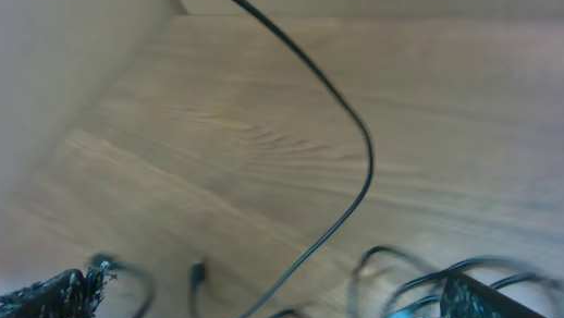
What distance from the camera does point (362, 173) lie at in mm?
415

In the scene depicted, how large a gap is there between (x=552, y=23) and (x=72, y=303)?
0.549 m

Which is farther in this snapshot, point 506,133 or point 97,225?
point 97,225

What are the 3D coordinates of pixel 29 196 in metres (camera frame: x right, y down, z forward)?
(-0.500, 0.075, 0.681)

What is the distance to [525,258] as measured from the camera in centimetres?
30.4

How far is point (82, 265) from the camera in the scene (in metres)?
0.512

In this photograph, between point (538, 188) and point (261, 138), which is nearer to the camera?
point (538, 188)

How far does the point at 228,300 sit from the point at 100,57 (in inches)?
26.06

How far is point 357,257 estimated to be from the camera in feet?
1.184

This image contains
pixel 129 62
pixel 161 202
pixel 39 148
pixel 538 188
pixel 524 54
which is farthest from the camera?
pixel 129 62

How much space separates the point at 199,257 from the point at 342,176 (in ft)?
0.663

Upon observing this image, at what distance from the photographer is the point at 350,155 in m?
0.437

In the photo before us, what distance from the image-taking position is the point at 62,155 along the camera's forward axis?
0.723m

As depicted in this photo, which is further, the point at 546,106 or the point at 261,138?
the point at 261,138

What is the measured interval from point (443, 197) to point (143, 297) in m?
0.372

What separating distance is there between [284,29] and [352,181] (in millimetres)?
366

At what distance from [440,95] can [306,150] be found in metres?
0.177

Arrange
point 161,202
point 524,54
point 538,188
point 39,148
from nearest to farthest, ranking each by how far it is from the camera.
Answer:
point 538,188 → point 524,54 → point 161,202 → point 39,148

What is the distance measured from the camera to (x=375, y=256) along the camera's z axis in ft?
1.166

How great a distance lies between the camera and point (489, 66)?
0.430 m

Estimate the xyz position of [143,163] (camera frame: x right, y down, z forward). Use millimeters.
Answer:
(-236, 8, 593)

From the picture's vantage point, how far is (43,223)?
611 millimetres

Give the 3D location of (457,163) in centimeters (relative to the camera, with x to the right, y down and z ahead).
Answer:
(18.5, 0.5, 37.7)
